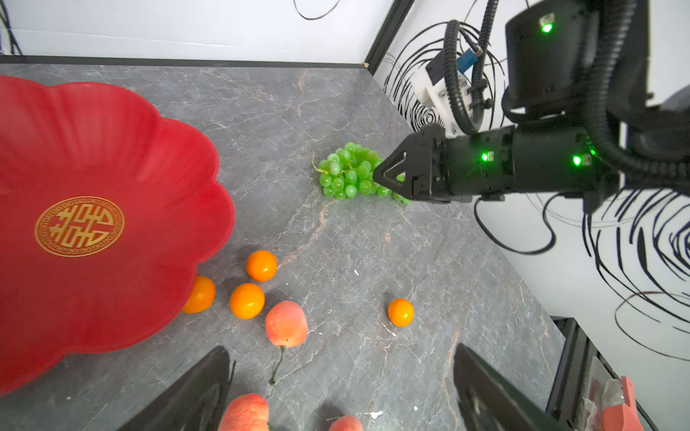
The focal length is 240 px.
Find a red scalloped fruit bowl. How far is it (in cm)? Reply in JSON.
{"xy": [118, 211], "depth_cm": 24.5}
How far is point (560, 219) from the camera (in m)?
0.470
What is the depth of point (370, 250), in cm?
36.3
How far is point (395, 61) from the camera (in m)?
0.617
